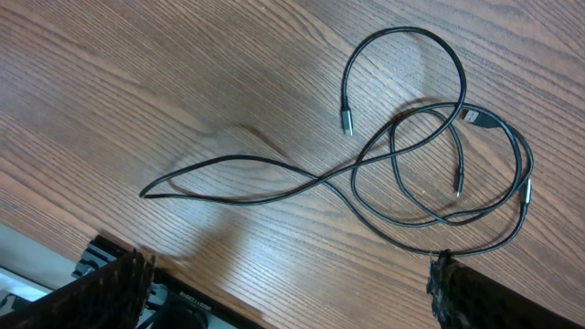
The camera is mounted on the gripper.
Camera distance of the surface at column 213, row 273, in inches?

15.7

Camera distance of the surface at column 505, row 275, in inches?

15.1

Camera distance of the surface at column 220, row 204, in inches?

14.5

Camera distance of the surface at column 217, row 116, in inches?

13.3

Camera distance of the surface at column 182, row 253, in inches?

15.4

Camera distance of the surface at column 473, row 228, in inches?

14.4

